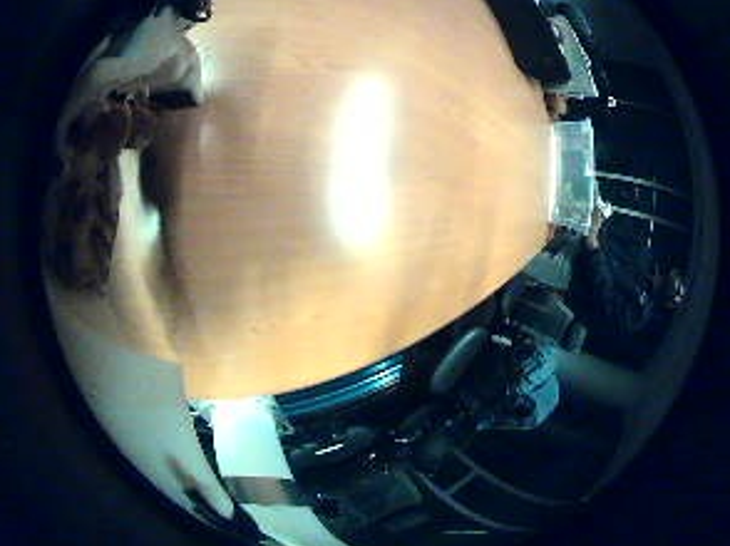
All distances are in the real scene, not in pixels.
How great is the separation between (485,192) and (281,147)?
0.924 feet

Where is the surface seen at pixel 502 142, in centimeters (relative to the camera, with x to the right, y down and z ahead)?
(24.4, -21.7, 21.9)

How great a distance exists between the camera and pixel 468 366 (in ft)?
3.899

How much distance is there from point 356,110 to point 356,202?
0.263 ft

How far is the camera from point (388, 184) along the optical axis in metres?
0.157

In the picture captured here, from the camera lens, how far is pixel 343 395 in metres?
0.316

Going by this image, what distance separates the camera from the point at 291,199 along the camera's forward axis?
0.127 meters

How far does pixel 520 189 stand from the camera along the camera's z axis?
0.301m

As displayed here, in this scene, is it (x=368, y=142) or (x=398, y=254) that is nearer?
(x=368, y=142)

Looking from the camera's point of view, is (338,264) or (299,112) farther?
(338,264)

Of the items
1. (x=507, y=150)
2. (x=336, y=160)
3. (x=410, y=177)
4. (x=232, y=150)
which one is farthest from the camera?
(x=507, y=150)

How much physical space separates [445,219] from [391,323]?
146mm

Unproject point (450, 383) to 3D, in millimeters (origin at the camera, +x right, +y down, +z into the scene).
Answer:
(564, 791, 1141)

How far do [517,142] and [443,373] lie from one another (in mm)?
1184

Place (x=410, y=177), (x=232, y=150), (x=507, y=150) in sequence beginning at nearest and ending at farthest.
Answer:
(x=232, y=150)
(x=410, y=177)
(x=507, y=150)

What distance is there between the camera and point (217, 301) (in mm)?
130

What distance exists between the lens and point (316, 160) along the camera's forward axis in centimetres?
12.2

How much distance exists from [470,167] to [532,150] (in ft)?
1.148

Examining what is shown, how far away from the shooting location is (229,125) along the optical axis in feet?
0.275

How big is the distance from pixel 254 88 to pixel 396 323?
27.6cm

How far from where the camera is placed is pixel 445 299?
0.272 meters

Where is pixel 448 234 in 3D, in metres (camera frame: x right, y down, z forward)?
(0.107, -0.047, 0.222)

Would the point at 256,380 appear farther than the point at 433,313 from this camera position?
No
